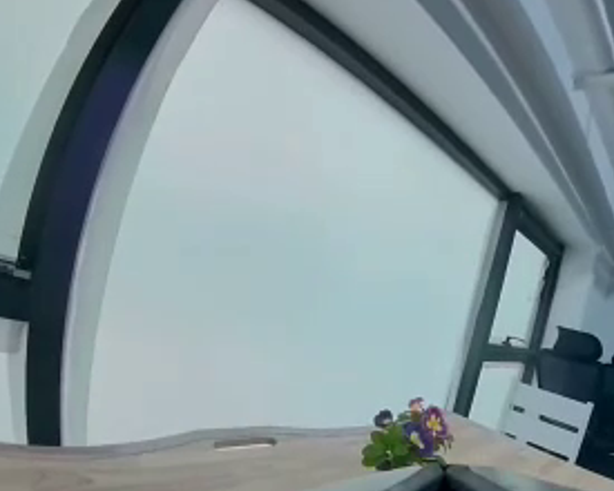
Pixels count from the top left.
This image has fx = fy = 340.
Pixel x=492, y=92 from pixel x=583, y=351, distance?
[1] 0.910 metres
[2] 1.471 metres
[2] 1.471 metres
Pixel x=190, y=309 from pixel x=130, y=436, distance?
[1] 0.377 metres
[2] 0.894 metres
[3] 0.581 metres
[1] 0.377 metres
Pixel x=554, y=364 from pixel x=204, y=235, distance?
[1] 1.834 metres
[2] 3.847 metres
[1] 1.834 metres
